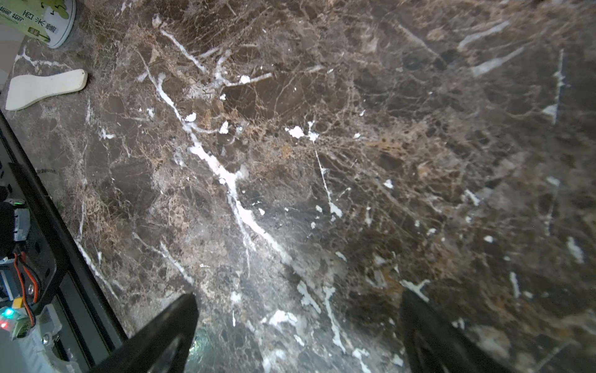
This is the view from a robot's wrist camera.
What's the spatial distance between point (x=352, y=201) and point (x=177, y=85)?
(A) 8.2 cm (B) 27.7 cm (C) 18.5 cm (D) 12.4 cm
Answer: (C)
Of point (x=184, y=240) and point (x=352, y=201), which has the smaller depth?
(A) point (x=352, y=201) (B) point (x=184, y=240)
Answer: (A)
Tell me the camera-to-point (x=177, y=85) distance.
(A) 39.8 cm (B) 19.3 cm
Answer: (B)
